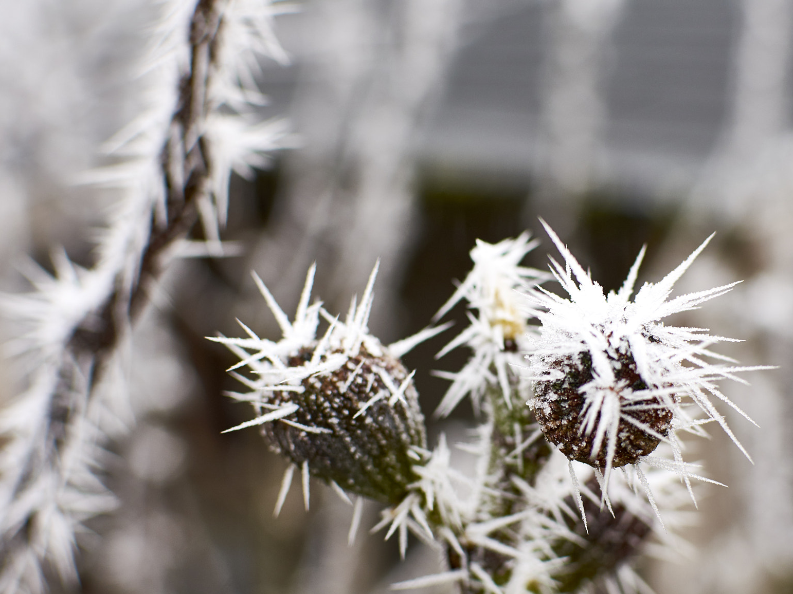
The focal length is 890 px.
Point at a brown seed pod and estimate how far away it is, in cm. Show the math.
Pixel: (355, 425)
Edges: (276, 391), (420, 457)
Size in the image = √((420 − 276)² + (457 − 391)²) = 158 px
Physical size ≈ 1.5 cm
Depth = focal length × physical size ÷ size in the image = 890 × 1.5 ÷ 158 = 8.4 cm
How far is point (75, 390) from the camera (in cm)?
11.8
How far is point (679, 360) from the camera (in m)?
0.07
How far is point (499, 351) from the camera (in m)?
0.09
